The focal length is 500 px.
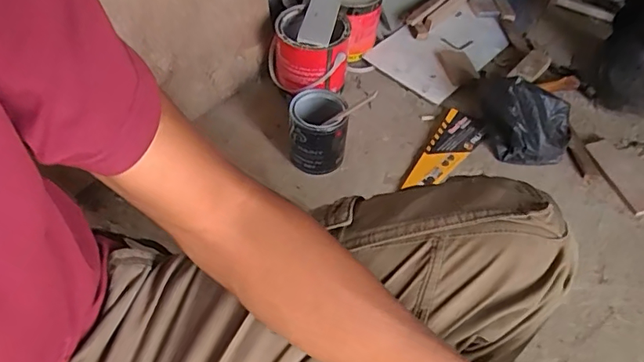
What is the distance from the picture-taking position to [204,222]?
0.330m

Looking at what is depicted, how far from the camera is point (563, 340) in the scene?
2.548ft

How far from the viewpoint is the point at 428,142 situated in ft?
3.326

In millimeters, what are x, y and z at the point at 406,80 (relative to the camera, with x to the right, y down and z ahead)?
(190, -227, 1125)

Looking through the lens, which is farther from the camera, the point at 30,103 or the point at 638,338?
the point at 638,338

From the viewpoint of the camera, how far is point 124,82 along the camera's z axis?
0.898 ft

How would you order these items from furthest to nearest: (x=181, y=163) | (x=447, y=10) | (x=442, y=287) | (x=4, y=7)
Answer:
(x=447, y=10), (x=442, y=287), (x=181, y=163), (x=4, y=7)

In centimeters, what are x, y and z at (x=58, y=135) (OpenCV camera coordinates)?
(-13.5, -2.3, 25.6)

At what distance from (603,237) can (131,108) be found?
88.5 cm

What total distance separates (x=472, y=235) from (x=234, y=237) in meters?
0.179

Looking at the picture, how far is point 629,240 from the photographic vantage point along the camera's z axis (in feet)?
2.980

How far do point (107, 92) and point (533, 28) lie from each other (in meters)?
1.329

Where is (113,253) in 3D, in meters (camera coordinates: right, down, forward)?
(-0.182, 0.063, 0.436)

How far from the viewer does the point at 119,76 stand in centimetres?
27.1

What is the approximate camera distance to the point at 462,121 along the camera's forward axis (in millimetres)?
1052

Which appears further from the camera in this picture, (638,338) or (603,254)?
(603,254)

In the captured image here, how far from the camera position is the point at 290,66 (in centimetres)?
100.6

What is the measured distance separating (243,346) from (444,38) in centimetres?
103.6

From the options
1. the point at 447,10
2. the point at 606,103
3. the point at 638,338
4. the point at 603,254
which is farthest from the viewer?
the point at 447,10

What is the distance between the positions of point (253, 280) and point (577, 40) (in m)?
1.230

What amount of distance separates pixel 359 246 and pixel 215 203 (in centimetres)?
12.9

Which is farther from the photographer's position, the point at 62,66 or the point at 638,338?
the point at 638,338

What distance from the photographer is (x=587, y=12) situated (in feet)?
4.363
